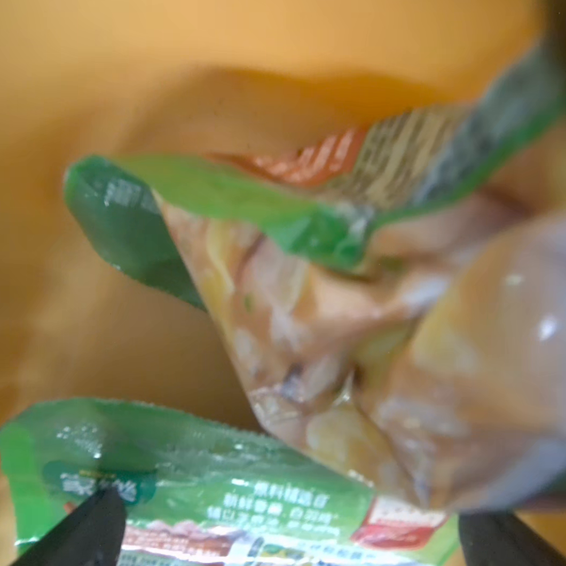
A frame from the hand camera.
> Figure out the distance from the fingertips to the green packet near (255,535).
17 mm.
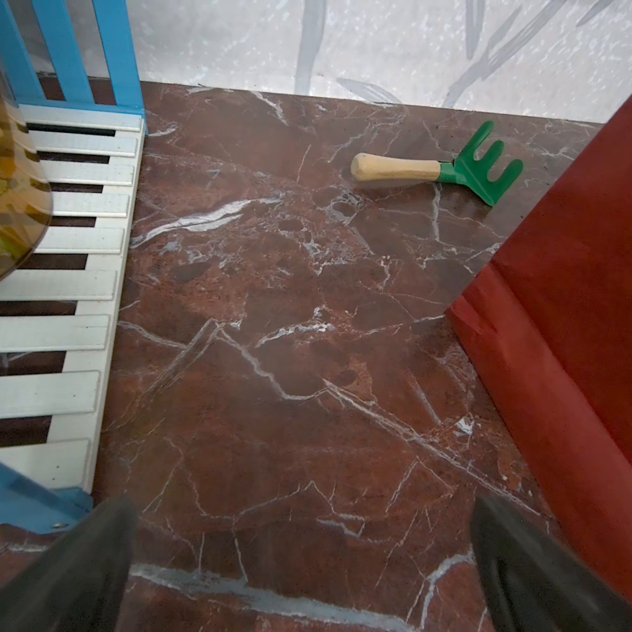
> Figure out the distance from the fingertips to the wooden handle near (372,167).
280 mm.
